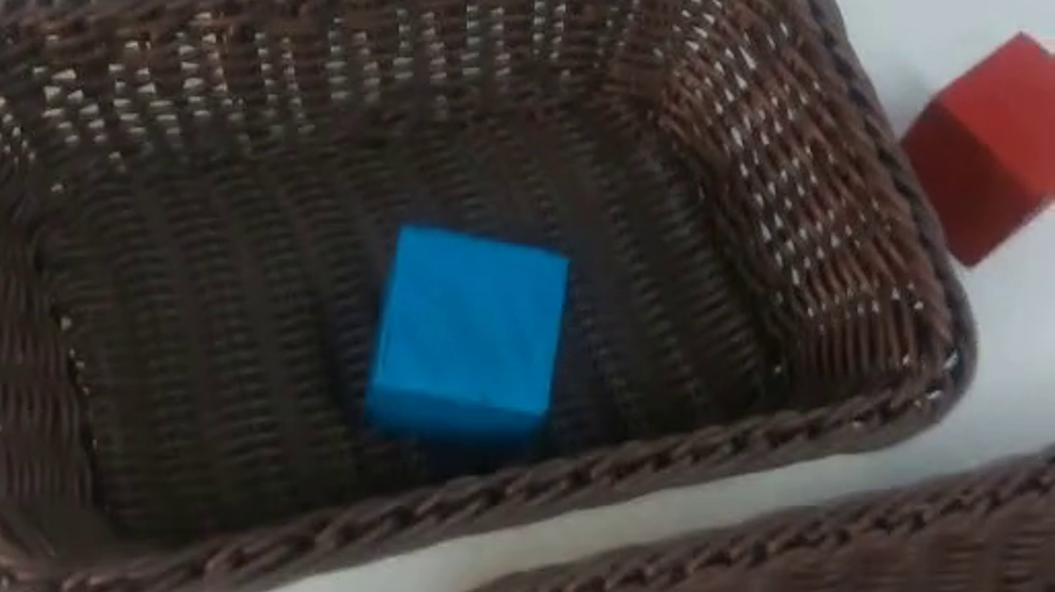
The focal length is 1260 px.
**Width across the blue cube at column 467, row 334, please. In cm, please.**
4.9

**how far away is the blue cube at column 467, row 334 from the camera in this shot
In cm, please.**
34.9

**What's the range from the camera to the red cube at column 986, row 167, in cm?**
41.7

